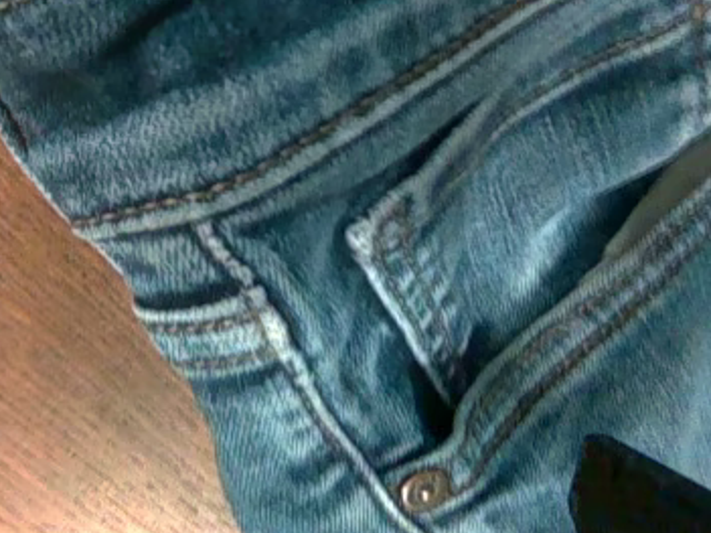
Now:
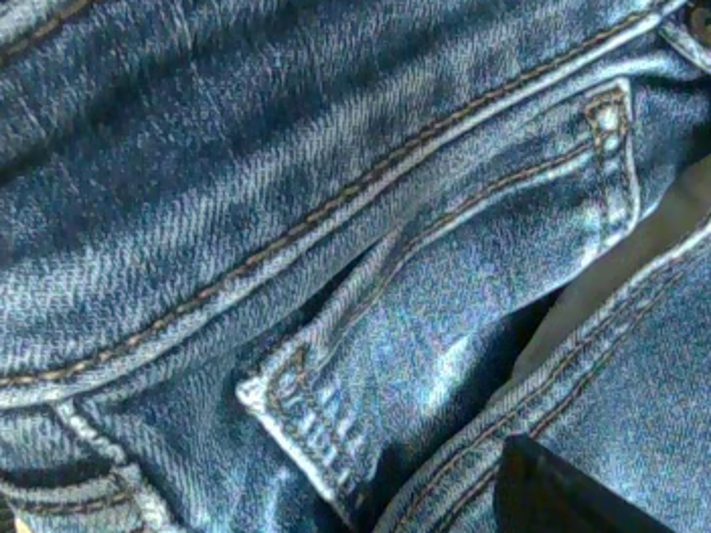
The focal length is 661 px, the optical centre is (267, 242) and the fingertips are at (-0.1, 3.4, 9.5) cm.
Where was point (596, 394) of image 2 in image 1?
[689, 277]
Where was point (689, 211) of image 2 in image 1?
out of view
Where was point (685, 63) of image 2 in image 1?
out of view
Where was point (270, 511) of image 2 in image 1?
[372, 362]
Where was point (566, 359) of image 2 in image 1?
[658, 241]
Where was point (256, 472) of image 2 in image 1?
[361, 321]
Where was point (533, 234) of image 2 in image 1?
[628, 109]
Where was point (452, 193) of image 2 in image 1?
[547, 65]
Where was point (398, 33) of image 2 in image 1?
out of view
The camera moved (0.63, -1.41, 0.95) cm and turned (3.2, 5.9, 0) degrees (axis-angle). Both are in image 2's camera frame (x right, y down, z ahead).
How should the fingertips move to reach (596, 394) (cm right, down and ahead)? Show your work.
In image 1: (689, 277)
Lens distortion: small
Without the rotation = (689, 277) rotated by (-3.2, -5.9, 0) degrees = (600, 311)
Disparity in y = 311 - 394 = -83 px
Pixels from centre = 311 - 242 = 69 px
Depth = (focal length * move down - pixels from centre * move ahead) / disparity = (661 * (-1.41) - 69 * 0.95) / (-83) = (-932.01 - 65.55) / (-83) = -997.56 / (-83) = 12.0 cm
Right of the camera = (x - centre x) * depth / focal length = (596 - 267) * 12.0 / 661 = 6.0 cm
Down from the camera = (y - centre y) * depth / focal length = (394 - 242) * 12.0 / 661 = 2.8 cm
From the fingertips = (right, down, depth) - fingertips = (6.0, 2.8, 12.0) - (-0.1, 3.4, 9.5) = (6.1, -0.6, 2.5) cm
Between the fingers? no
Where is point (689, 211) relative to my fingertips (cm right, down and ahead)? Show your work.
In image 1: out of view, so can't triangulate
Depth by eye ≈ 11.8 cm
Right of the camera = (x - centre x) * depth / focal length = (689 - 267) * 11.8 / 661 = 7.5 cm
Down from the camera = (y - centre y) * depth / focal length = (211 - 242) * 11.8 / 661 = -0.6 cm
From the fingertips = (right, down, depth) - fingertips = (7.5, -0.6, 11.8) - (-0.1, 3.4, 9.5) = (7.6, -4.0, 2.3) cm
Between the fingers? no
